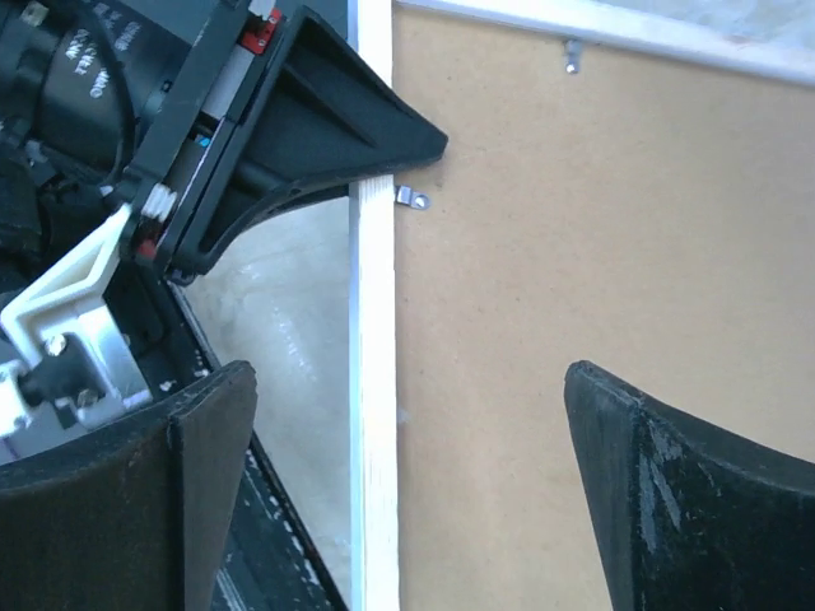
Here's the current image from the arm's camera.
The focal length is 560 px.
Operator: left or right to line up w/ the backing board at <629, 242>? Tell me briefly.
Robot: From what I can see, right.
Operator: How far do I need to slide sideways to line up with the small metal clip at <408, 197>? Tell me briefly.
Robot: 0.2 centimetres to the left or so.
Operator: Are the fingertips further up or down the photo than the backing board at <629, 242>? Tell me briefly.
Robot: The fingertips are further down in the photo.
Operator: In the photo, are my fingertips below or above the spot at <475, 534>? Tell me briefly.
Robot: The fingertips appear above the spot at <475, 534> in the photo.
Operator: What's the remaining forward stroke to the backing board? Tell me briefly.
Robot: About 12.5 centimetres.
